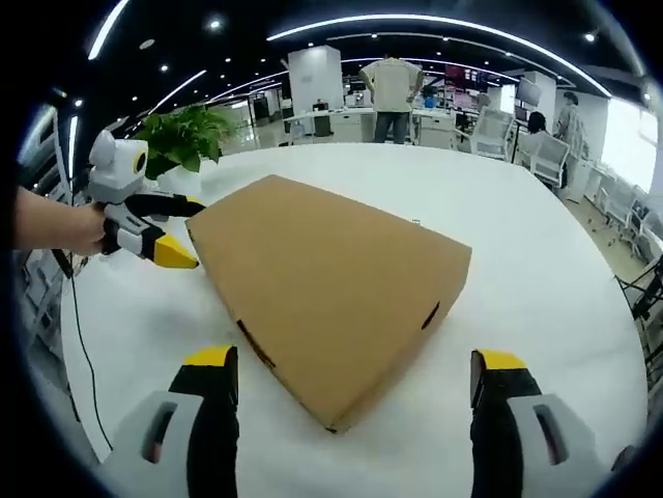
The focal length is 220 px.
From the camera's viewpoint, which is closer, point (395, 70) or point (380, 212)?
point (380, 212)

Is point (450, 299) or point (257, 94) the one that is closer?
point (450, 299)

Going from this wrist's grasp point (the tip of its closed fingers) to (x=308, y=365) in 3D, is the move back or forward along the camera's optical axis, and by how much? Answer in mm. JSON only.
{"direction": "back", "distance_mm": 37}

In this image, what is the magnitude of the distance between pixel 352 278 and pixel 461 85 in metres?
3.32

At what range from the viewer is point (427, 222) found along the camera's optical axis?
0.33 meters

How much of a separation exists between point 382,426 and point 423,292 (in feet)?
0.38

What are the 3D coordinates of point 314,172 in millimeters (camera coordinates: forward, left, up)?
(543, 88, 212)

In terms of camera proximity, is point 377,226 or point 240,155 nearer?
point 377,226

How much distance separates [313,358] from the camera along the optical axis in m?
0.09

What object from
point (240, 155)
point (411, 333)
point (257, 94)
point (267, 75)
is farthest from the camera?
point (257, 94)

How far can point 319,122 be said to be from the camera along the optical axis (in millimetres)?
4198

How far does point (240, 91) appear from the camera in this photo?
4473 millimetres

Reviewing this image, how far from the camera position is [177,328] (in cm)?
20.2

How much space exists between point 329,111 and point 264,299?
143.50 inches

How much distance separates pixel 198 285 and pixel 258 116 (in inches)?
263.65

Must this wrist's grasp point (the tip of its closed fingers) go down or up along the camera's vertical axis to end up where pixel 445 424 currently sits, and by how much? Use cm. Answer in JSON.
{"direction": "down", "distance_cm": 8.2}

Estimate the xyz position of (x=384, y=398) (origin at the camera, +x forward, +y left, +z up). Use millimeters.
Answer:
(148, -30, -119)

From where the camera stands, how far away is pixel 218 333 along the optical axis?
20.1cm

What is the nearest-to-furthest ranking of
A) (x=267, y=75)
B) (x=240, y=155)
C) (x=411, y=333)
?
(x=411, y=333)
(x=240, y=155)
(x=267, y=75)

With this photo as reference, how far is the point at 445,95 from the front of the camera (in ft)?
13.25

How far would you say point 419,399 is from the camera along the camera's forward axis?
14.3 centimetres

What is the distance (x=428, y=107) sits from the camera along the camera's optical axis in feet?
13.71

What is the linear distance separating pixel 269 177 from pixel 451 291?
0.28 meters

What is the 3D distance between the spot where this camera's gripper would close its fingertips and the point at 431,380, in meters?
0.09

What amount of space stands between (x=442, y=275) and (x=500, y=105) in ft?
22.39

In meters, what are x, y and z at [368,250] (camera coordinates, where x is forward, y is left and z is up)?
(0.145, -0.014, 0.002)

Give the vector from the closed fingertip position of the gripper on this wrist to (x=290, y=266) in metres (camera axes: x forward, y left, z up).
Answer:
(0.014, 0.049, 0.047)
